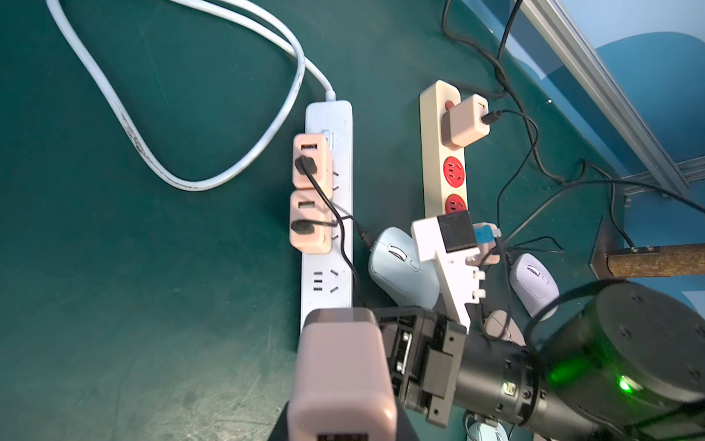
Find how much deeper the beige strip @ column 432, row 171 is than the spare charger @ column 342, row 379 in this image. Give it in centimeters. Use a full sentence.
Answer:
The additional distance from the camera to the beige strip @ column 432, row 171, beyond the spare charger @ column 342, row 379, is 28.4 centimetres.
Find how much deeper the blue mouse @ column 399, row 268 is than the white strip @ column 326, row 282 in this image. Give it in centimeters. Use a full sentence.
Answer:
The additional distance from the camera to the blue mouse @ column 399, row 268, beyond the white strip @ column 326, row 282, is 4.1 centimetres.
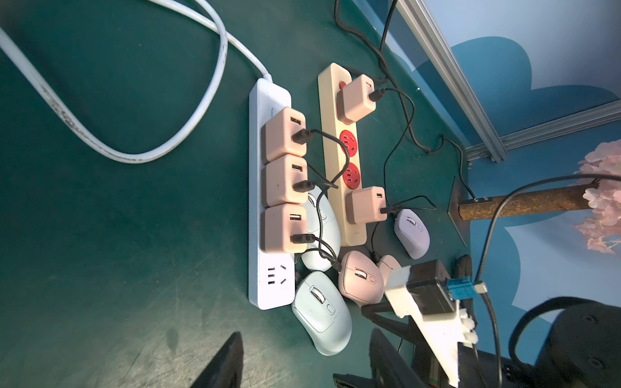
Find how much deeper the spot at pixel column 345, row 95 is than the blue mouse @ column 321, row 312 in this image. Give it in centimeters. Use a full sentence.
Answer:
The additional distance from the camera to the spot at pixel column 345, row 95, beyond the blue mouse @ column 321, row 312, is 4.1 centimetres.
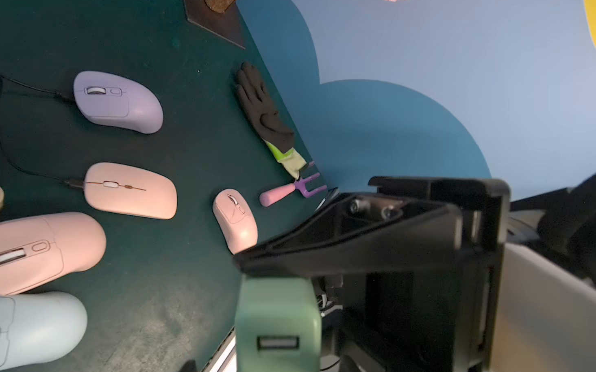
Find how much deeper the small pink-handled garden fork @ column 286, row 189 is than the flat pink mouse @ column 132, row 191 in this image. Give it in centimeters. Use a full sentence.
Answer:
The additional distance from the camera to the small pink-handled garden fork @ column 286, row 189, beyond the flat pink mouse @ column 132, row 191, is 25.2 centimetres.
